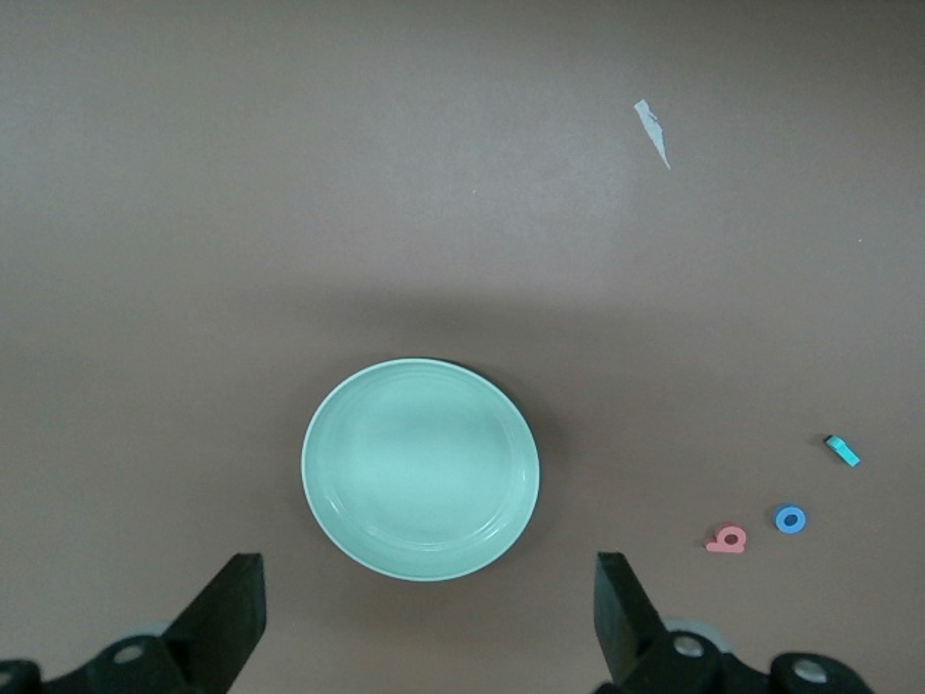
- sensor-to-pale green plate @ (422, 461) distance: 48.4 centimeters
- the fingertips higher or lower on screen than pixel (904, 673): Higher
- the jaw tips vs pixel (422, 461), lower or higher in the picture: Lower
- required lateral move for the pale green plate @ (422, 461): Left
